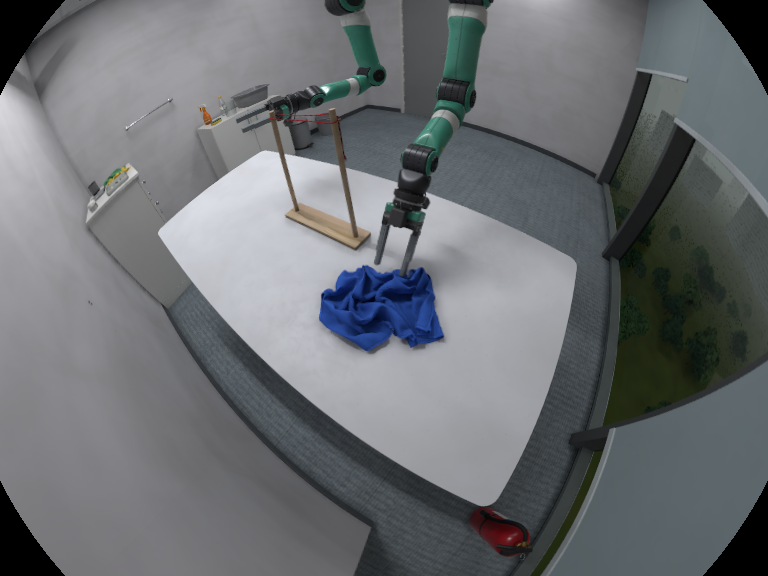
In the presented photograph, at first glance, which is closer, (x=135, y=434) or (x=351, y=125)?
(x=135, y=434)

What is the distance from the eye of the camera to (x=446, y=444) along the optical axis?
15.98 inches

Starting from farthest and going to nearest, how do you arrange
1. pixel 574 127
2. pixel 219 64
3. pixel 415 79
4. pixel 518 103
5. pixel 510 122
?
pixel 415 79, pixel 510 122, pixel 518 103, pixel 574 127, pixel 219 64

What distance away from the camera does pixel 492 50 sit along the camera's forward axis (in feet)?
6.318

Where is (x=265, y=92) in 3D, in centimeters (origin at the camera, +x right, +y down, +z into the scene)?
(-115.2, -190.0, 182.7)

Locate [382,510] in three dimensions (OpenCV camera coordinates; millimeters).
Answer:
(-7, 982, 847)

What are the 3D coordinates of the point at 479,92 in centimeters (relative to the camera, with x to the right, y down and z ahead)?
(121.0, -247.8, 247.1)

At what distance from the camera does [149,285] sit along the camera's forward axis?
129.8 cm

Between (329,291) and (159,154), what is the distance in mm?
2493

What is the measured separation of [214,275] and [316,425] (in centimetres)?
83.5

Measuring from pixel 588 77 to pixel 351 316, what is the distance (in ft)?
11.203

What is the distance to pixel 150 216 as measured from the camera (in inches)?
44.54

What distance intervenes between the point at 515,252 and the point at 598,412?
1116 mm

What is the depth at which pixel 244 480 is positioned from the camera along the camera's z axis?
542mm

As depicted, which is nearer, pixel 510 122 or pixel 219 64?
pixel 219 64

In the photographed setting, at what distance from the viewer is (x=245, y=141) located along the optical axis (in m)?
1.918

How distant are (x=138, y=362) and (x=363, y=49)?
1.284m

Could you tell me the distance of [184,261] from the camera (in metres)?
0.713

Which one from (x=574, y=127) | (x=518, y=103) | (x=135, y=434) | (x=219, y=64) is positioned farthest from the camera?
(x=518, y=103)

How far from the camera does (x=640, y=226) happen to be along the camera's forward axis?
3.870 feet

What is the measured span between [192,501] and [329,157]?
9.516 ft

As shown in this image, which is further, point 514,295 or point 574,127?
point 574,127

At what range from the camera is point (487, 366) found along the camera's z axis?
0.486 metres
